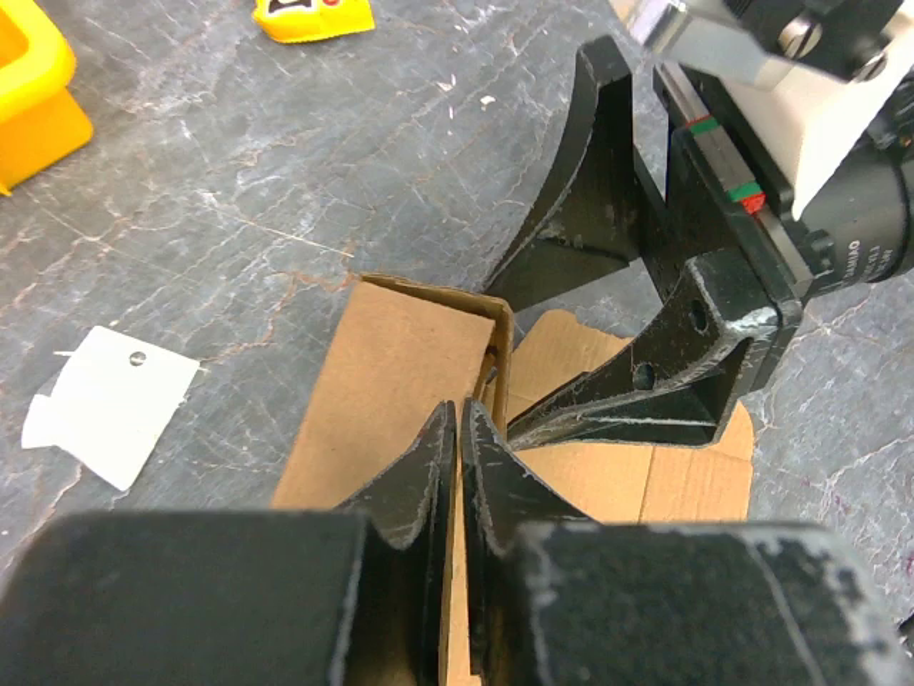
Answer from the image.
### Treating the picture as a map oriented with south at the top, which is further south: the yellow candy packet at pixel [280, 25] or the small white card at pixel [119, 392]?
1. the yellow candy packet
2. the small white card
1

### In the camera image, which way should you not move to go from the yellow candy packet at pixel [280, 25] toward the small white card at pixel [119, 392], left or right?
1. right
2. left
1

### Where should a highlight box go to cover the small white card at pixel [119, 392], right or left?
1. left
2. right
1

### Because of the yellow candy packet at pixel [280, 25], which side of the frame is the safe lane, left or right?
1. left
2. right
2

